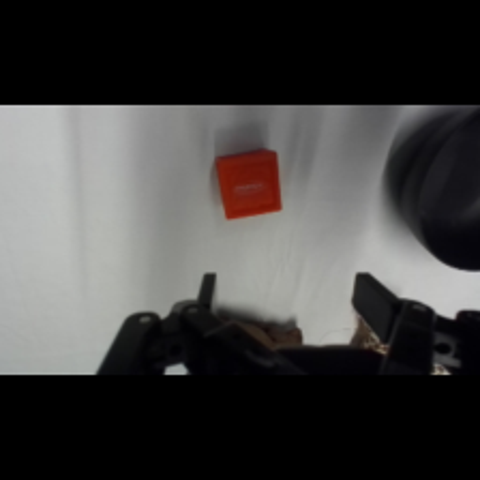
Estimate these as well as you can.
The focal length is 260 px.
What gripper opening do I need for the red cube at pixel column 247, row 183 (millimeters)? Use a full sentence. The real-world width of the red cube at pixel column 247, row 183 is close to 51 mm.
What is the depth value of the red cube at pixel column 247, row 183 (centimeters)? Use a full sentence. The camera is separated from the red cube at pixel column 247, row 183 by 23.5 cm.
